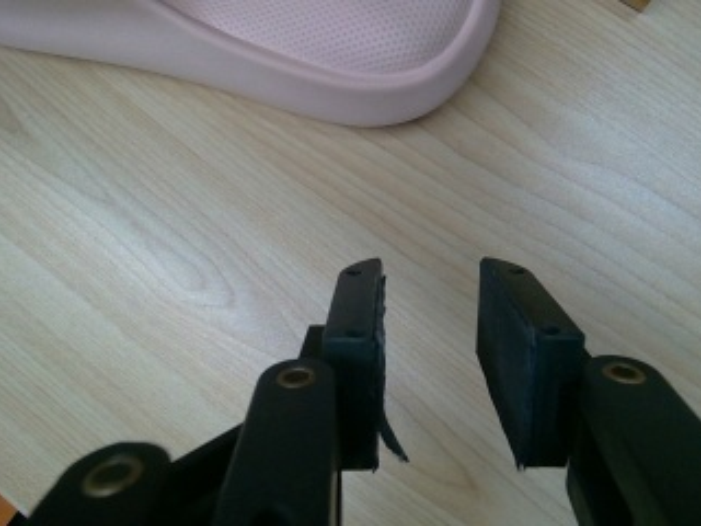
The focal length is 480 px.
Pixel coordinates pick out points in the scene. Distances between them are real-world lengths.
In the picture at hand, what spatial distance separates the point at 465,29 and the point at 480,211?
6.4 centimetres

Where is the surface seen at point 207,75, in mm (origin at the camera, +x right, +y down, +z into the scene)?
(-54, -71, 185)

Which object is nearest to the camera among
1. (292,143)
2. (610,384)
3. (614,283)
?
(610,384)

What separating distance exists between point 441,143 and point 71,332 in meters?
0.169

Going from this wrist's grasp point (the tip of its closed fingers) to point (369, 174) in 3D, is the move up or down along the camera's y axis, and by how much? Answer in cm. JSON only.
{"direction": "up", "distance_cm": 4.2}

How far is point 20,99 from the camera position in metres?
0.216

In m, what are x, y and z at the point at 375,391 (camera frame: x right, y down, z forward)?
(0.004, 0.021, 0.078)

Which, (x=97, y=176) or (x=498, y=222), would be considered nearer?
(x=498, y=222)

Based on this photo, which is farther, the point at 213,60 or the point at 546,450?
the point at 213,60

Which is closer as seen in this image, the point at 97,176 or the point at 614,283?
the point at 614,283

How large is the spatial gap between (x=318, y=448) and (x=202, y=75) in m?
0.167

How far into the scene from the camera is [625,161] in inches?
6.79

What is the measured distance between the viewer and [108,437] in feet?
0.653

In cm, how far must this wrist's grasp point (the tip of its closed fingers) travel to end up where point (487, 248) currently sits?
7.7

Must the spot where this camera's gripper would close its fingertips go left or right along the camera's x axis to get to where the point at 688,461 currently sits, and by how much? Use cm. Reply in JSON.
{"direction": "right", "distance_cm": 1.9}

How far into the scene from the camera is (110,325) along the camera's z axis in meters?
0.202

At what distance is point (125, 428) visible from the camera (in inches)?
7.80

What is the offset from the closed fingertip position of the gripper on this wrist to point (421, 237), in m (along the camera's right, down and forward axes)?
(0.009, -0.016, 0.072)

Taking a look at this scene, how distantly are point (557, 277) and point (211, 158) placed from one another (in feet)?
0.476

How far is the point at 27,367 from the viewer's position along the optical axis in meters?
0.207

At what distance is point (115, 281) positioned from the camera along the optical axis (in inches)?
7.98

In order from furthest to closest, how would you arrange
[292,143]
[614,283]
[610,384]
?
[292,143] > [614,283] > [610,384]

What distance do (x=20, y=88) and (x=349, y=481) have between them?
21.4cm

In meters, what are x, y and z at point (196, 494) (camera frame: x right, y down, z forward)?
(-0.020, 0.030, 0.064)

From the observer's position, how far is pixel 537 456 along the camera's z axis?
0.075m

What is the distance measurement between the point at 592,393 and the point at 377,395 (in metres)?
0.033

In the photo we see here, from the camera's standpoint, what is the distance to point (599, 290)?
171mm
